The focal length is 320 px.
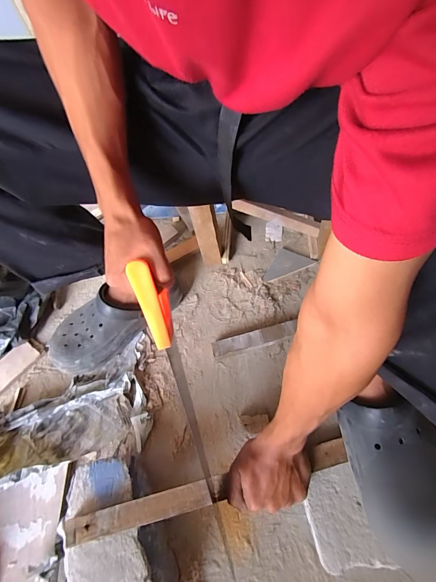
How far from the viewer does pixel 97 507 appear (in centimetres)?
45.5

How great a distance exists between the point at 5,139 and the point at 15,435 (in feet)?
1.57

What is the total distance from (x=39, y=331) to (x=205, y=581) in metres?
0.54

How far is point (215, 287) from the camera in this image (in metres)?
0.70

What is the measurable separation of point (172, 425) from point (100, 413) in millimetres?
136

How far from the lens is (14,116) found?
1.283 feet

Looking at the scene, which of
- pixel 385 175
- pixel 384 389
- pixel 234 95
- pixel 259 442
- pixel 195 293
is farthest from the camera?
pixel 195 293

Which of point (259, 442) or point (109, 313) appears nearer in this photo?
point (259, 442)

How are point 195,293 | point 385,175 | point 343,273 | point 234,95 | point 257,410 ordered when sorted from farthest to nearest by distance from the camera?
point 195,293, point 257,410, point 234,95, point 343,273, point 385,175

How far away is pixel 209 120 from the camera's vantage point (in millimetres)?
349

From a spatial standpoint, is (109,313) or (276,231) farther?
(276,231)

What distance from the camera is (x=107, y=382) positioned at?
60.9cm

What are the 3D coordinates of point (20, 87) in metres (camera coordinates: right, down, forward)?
(-0.222, -0.232, 0.387)

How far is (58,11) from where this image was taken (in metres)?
0.32

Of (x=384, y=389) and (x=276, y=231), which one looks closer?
(x=384, y=389)

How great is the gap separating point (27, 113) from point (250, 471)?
51.1 centimetres

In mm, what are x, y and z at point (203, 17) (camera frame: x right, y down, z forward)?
(-8, -162, 193)

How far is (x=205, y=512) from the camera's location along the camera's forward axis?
1.628 feet

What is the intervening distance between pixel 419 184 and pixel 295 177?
209 mm

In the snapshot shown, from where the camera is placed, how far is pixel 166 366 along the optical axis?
62.5cm

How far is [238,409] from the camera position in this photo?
564 mm

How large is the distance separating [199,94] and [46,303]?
0.56 metres

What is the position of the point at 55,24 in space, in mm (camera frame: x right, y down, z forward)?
(-154, -254, 322)
